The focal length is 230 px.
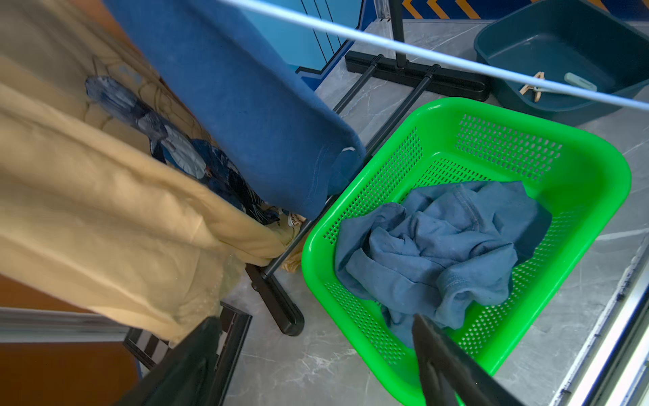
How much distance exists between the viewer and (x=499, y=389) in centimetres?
6.2

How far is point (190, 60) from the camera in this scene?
129 mm

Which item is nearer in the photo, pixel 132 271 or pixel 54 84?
pixel 132 271

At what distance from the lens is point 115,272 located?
119mm

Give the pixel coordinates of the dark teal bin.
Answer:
[558, 107]

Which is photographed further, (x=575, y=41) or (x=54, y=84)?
(x=575, y=41)

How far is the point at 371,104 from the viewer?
1.926 feet

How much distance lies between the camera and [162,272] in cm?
13.8

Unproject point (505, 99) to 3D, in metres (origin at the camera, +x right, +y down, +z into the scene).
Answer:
(0.341, -0.169, 0.412)

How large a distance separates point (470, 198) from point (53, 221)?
410mm

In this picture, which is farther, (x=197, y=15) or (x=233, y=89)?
(x=233, y=89)

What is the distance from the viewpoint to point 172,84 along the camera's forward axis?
0.439ft

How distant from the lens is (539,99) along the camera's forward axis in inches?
16.13

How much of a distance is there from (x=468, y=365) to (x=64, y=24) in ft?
1.552

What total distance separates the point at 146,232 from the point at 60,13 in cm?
33.2

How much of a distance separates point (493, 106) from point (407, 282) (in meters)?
0.277

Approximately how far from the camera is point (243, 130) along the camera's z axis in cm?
16.3

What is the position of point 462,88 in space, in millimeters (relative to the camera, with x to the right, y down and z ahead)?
(297, -213, 465)
